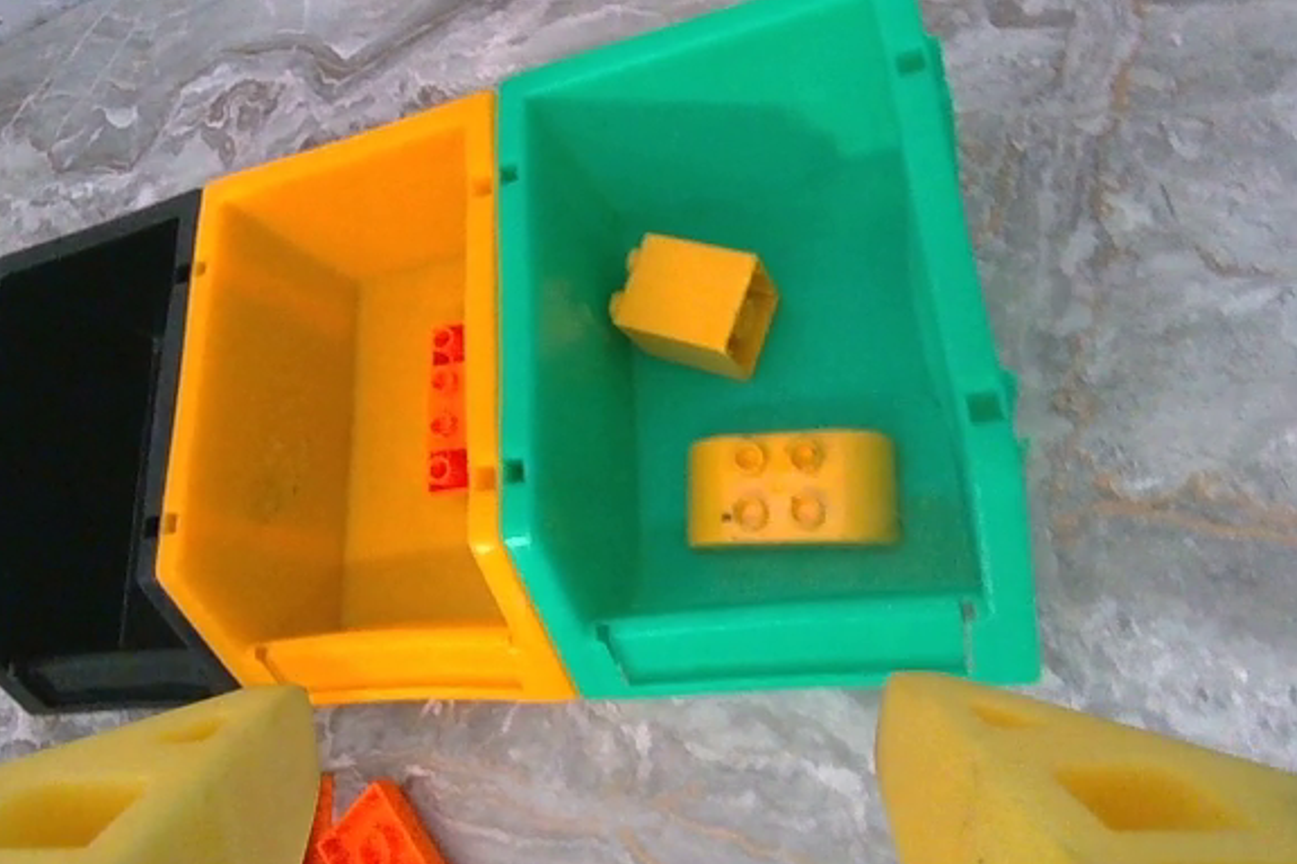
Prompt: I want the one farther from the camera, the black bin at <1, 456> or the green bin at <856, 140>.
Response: black bin

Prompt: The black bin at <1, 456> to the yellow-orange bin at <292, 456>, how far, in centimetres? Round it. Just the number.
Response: 13

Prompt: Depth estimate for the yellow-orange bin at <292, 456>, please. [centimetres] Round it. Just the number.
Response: 32

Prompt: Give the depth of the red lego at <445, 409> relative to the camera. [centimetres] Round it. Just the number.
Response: 31

